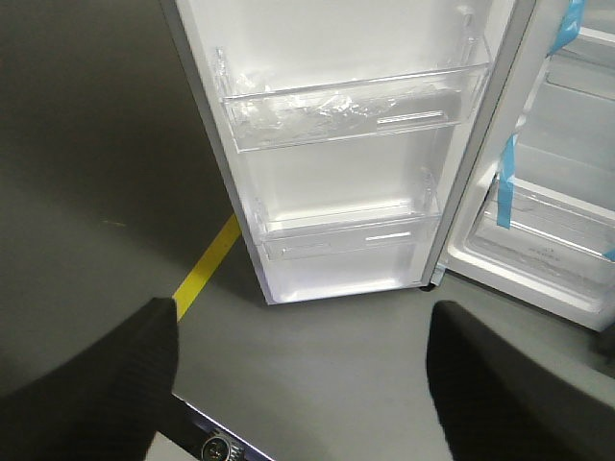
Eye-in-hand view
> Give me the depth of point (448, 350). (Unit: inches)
Looks like 4.3 inches.
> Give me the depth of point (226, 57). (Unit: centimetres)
Approximately 52.3 centimetres.
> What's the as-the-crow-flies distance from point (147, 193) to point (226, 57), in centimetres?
About 99.7 centimetres.
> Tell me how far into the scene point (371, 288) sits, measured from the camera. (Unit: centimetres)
Approximately 106.2 centimetres.
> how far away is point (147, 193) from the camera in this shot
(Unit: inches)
Roughly 56.5 inches.
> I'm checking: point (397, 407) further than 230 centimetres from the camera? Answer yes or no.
no
